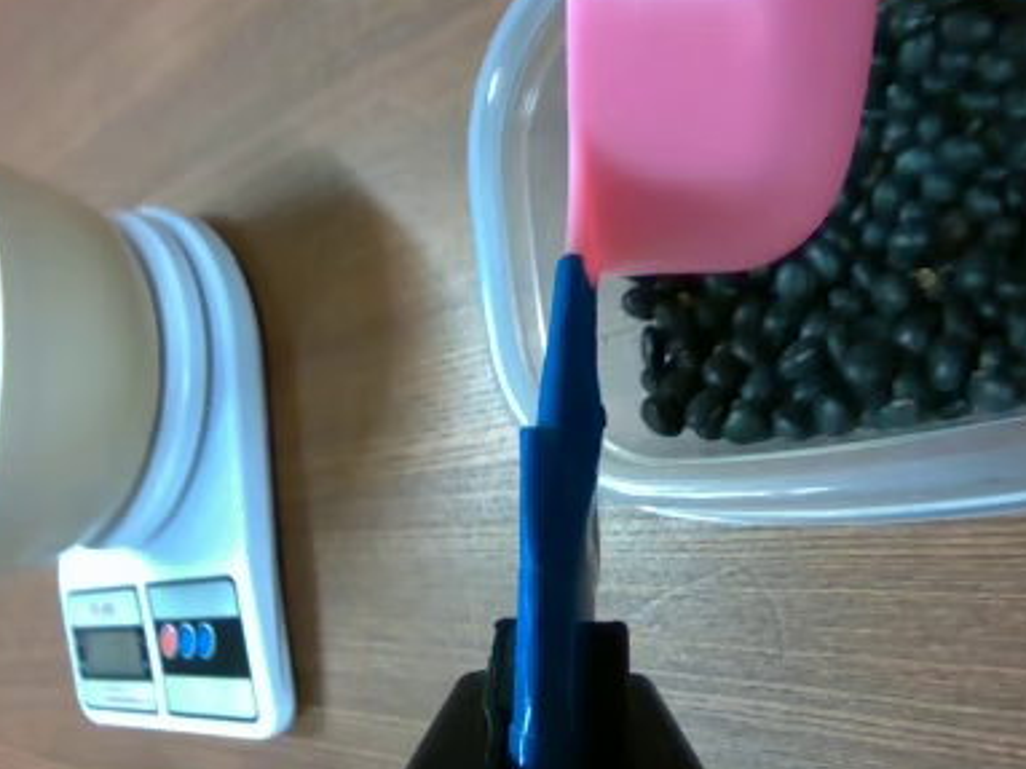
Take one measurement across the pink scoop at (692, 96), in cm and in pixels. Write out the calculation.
True span ≈ 3.8 cm
Edges: (569, 96), (863, 96)
Span in the image = 863 − 569 = 294 px
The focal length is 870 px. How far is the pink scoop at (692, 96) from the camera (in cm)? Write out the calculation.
Distance from the camera = focal length × true span ÷ span in the image = 870 × 3.8 ÷ 294 = 11.2 cm
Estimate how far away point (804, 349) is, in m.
0.174
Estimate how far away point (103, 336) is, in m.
0.293
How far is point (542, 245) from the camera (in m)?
0.183
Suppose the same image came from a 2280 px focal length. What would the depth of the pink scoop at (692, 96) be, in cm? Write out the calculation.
Distance from the camera = focal length × true span ÷ span in the image = 2280 × 3.8 ÷ 294 = 29.5 cm
